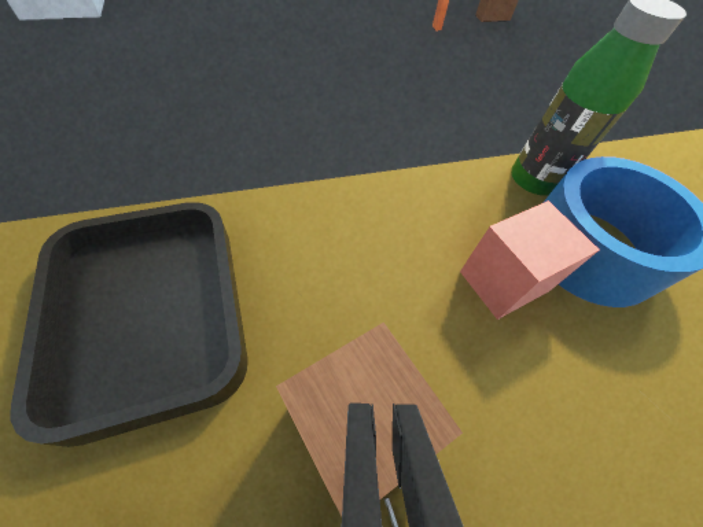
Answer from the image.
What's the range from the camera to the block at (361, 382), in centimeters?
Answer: 14.5 centimeters
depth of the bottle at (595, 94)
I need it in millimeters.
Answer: 218 millimeters
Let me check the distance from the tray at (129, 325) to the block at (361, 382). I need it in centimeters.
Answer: 14.8 centimeters
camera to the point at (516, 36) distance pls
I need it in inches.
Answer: 79.0 inches
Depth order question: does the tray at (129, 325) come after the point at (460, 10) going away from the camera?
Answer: No
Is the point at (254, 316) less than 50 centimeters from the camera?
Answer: Yes
